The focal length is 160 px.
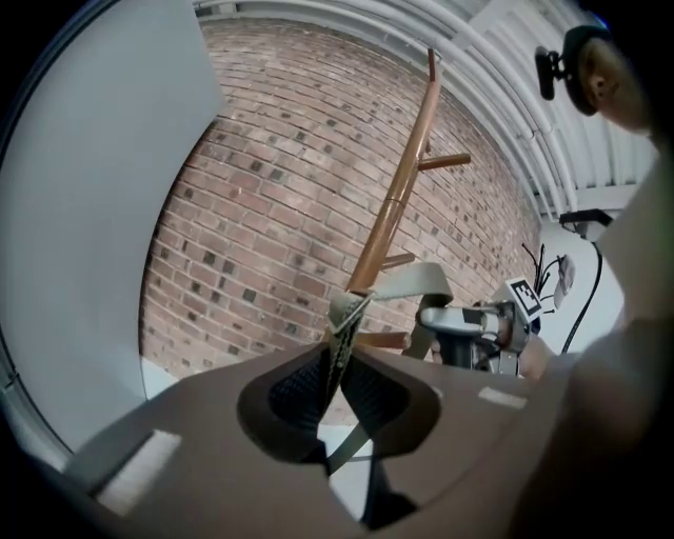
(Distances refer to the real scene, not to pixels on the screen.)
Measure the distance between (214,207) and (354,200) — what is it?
0.482m

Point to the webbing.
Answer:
[344, 330]

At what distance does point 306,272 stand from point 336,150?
45.4 centimetres

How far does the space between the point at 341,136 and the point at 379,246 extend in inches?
21.80

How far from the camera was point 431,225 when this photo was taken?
60.5 centimetres

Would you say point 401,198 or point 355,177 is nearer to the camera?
point 401,198

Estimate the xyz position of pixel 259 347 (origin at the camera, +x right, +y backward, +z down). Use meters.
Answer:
(-0.279, -0.516, 0.295)

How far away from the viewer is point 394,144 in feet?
1.762

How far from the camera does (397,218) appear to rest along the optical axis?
202 millimetres

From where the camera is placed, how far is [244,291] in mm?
487

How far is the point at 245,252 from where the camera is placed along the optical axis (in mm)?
476

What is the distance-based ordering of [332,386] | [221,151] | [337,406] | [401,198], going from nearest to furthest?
[332,386], [401,198], [221,151], [337,406]

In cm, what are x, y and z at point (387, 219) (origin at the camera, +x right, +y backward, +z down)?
(6.9, -20.0, -6.5)

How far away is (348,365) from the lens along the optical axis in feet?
0.300

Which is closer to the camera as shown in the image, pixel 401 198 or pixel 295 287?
pixel 401 198

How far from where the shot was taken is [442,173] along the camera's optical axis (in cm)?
59.7

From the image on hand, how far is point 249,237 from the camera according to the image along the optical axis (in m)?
0.473

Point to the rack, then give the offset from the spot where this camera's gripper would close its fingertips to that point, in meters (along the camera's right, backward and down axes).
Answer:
(397,207), offset (0.076, -0.089, -0.135)

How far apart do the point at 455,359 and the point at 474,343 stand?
3.4cm
